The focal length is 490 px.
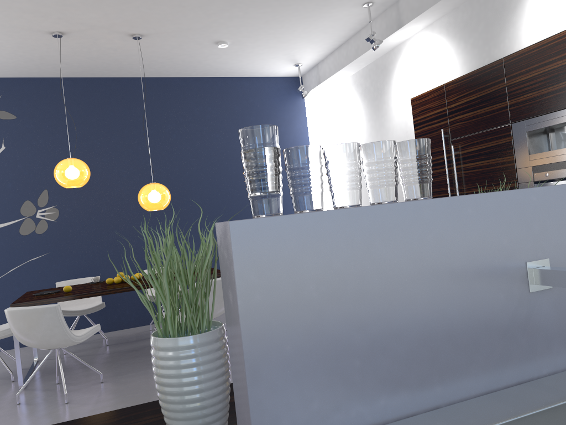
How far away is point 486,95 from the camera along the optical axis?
4631mm

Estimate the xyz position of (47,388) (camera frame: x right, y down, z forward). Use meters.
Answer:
(-2.12, 1.58, 4.42)

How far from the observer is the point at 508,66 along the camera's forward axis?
14.3 ft

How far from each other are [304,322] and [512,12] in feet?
14.7

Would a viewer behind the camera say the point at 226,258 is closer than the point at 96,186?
Yes

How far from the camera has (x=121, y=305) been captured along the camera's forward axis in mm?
6750

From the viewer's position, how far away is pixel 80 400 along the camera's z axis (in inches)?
157

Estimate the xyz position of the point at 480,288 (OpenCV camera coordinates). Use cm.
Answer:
(39, 15, 97)

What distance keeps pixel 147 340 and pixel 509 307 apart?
550 cm

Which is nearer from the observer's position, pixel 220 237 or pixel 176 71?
pixel 220 237

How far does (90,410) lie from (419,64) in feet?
15.6

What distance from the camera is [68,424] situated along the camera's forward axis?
1190 millimetres

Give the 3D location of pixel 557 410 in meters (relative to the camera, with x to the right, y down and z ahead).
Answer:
(0.49, 0.36, 0.88)

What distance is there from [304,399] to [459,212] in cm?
46

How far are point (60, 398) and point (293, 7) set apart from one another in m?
4.37

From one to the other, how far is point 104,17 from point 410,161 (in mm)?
4882

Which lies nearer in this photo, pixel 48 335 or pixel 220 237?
pixel 220 237

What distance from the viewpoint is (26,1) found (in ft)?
14.6

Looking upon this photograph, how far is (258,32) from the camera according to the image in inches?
229

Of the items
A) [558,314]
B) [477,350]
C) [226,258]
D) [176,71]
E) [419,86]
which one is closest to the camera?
[226,258]

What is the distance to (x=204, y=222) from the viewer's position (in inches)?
284

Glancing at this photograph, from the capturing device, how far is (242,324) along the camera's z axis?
31.4 inches

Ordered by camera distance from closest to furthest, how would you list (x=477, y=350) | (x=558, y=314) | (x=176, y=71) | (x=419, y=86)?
(x=477, y=350), (x=558, y=314), (x=419, y=86), (x=176, y=71)
